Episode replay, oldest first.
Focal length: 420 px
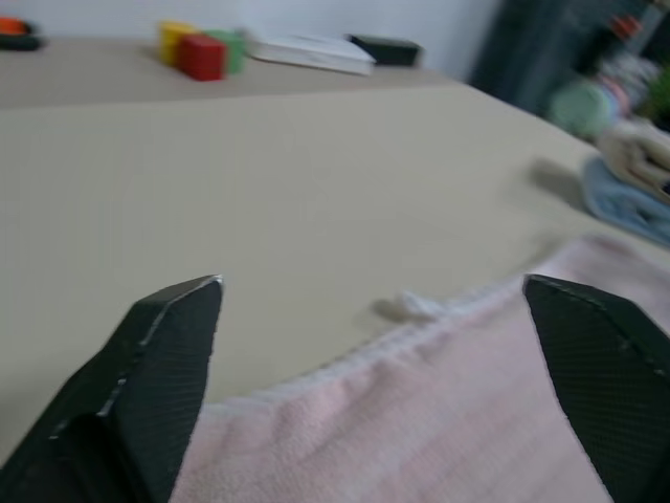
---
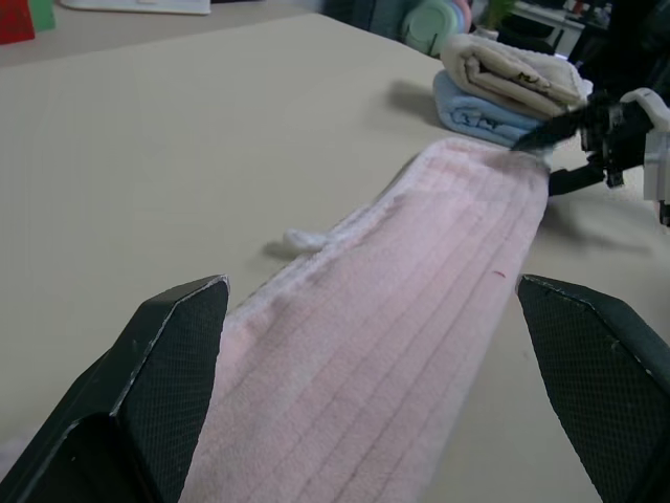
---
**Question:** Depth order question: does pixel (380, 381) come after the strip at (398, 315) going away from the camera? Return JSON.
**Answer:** {"value": false}

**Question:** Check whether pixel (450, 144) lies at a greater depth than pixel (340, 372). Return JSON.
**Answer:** {"value": true}

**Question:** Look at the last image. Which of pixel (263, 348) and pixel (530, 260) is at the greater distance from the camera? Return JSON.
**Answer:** {"value": "pixel (530, 260)"}

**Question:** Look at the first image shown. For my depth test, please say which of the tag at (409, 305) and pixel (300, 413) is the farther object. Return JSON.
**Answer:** {"value": "tag at (409, 305)"}

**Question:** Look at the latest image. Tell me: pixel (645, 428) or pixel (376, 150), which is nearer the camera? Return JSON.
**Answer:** {"value": "pixel (645, 428)"}

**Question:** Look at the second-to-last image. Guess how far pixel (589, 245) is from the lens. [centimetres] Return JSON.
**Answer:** {"value_cm": 36.5}

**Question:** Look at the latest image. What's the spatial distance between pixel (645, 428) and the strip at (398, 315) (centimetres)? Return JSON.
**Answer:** {"value_cm": 16.5}

